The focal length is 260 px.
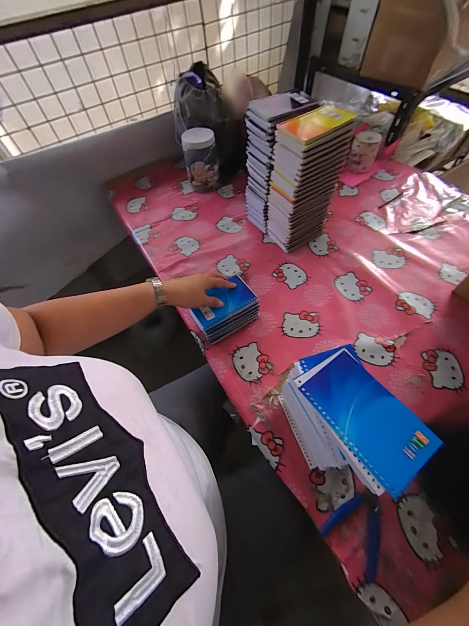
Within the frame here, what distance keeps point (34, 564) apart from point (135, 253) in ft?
3.478

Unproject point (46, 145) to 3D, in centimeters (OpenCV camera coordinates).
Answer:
(-55.8, -49.6, 76.9)

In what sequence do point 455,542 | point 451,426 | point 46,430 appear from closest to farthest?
point 46,430
point 455,542
point 451,426

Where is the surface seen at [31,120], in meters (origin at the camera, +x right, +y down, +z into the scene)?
(-0.559, -0.532, 0.716)

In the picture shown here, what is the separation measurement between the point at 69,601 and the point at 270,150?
2.224 feet

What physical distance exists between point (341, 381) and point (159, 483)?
22.0 cm

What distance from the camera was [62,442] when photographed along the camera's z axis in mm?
190

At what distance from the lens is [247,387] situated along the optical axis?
20.59 inches

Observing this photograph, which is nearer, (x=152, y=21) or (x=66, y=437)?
(x=66, y=437)

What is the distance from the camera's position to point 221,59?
0.897 metres

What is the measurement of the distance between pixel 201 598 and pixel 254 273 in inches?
22.86

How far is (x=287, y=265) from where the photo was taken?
67.9 cm

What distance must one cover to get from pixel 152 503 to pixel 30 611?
0.084 m

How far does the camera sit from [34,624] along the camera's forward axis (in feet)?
0.396

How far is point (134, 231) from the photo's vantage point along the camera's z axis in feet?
2.570

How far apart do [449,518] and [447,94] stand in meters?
1.795

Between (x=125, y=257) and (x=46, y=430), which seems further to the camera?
(x=125, y=257)

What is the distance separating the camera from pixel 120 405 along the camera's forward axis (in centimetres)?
24.2

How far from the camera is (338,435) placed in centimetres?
27.8

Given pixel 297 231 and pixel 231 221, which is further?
pixel 231 221

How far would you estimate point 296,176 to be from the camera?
0.524m

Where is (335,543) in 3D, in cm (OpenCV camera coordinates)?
(15.1, 34.4, 38.7)

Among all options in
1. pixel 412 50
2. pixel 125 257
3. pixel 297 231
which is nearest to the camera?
pixel 297 231
